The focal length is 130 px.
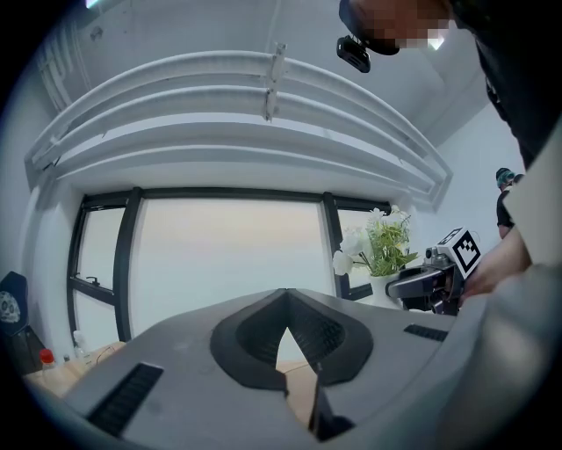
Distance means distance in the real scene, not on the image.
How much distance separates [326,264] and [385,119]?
1.16 meters

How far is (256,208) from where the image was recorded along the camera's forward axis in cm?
100.3

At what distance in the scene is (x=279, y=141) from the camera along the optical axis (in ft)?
2.78

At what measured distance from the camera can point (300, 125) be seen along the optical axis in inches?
30.99

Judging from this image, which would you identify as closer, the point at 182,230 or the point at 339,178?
the point at 182,230

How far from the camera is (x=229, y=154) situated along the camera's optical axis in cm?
72.6

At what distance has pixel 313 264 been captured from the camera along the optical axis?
970mm

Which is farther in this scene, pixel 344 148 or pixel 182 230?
pixel 344 148

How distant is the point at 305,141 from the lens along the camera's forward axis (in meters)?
0.86

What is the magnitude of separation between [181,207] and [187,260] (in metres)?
0.40

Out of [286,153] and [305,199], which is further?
[305,199]

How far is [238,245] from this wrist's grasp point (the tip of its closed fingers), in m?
0.83

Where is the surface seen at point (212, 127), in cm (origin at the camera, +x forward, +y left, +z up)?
(67.3, 43.9, 61.6)

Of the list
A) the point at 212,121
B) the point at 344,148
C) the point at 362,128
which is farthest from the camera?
the point at 344,148

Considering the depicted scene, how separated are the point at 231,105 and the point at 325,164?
2.318ft

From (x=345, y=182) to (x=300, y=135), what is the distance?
50.2 centimetres

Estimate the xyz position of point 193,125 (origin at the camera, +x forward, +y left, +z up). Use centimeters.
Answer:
(62.5, 55.6, 62.1)

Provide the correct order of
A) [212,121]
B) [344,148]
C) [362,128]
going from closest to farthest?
[212,121] → [362,128] → [344,148]

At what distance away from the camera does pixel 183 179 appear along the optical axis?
0.78 meters

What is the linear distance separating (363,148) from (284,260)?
110.5cm

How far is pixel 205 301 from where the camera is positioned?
70.4cm

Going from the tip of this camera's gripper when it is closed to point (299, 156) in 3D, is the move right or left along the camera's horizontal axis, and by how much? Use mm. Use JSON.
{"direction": "right", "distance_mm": 117}

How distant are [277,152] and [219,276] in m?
0.91

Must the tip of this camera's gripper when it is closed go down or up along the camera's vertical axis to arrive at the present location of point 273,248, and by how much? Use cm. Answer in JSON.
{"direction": "down", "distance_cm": 11.9}

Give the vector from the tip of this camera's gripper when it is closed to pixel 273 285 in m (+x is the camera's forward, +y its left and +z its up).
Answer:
(0.741, 0.068, -0.360)

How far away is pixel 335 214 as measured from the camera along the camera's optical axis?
108.3 centimetres

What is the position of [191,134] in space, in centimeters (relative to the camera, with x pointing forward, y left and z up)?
(68.2, 60.1, 59.4)
